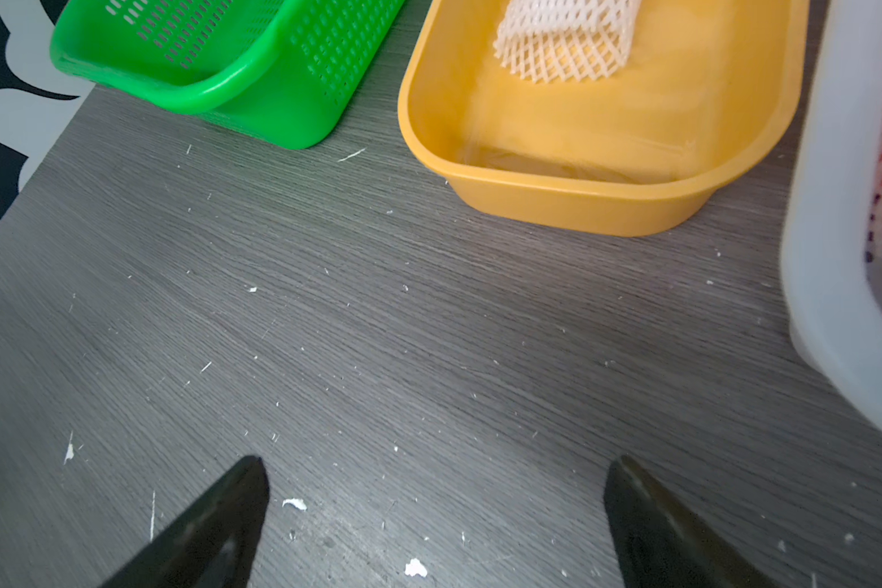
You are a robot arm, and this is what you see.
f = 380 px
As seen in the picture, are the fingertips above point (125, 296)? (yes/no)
no

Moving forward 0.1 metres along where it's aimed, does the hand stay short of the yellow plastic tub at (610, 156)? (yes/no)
yes

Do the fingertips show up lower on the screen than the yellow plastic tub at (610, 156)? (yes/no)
yes

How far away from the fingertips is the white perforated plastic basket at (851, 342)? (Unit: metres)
0.090

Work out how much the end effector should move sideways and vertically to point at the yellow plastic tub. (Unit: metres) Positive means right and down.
(0.092, -0.040)

